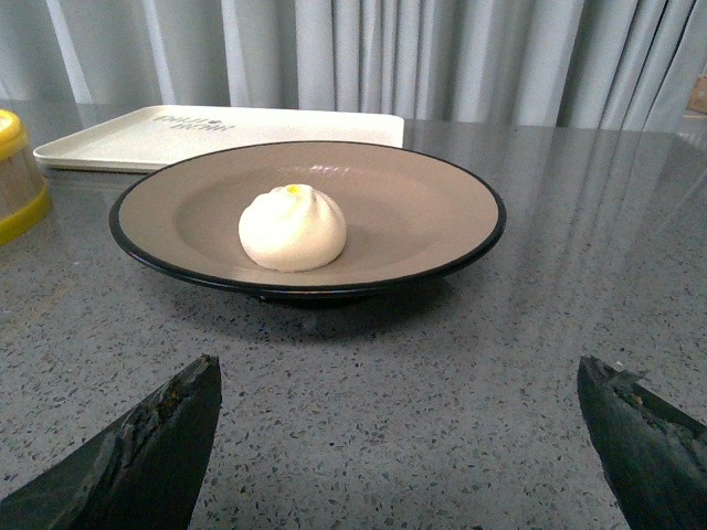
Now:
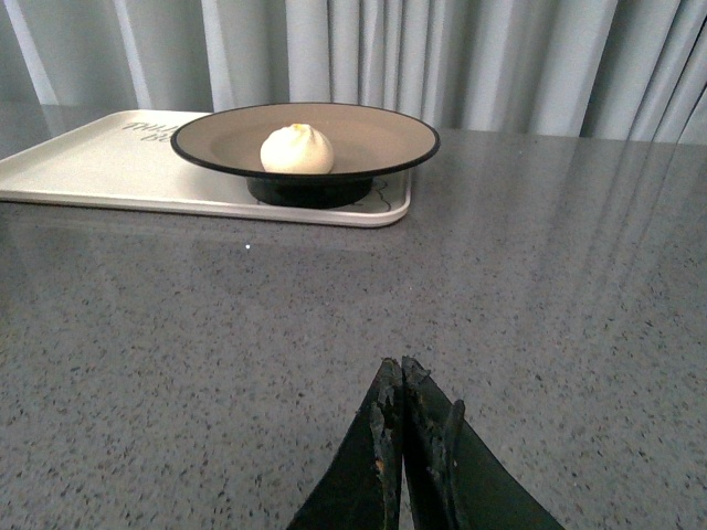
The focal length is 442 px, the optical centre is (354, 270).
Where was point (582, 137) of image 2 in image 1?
[558, 126]
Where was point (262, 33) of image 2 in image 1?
[274, 37]
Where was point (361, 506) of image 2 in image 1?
on the gripper
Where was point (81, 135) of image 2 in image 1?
[118, 125]
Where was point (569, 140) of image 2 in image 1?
[546, 131]
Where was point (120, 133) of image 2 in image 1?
[151, 123]
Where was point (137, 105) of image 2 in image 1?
[163, 100]
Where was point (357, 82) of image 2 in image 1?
[358, 79]
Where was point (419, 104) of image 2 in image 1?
[413, 98]
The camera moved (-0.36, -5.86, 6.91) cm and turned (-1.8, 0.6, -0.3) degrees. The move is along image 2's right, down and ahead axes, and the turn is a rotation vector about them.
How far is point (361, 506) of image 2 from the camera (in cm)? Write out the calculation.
Same point in image 1: it moves with the camera, so can't triangulate
Estimated depth ≈ 5.9 cm
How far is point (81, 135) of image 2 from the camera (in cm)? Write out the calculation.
Same point in image 1: (118, 125)
Lens distortion: small
Corrected for the turn = (118, 125) rotated by (1.8, -0.6, 0.3) degrees = (110, 107)
Shift in x = 110 − 81 = 29 px
Pixels from centre = 110 − 354 = -244 px
Depth = (focal length × move right − pixels from centre × move ahead) / shift = (442 × (-0.36) − (-244) × 6.91) / 29 = (-159.12 − (-1686.04)) / 29 = 1526.92 / 29 = 52.7 cm
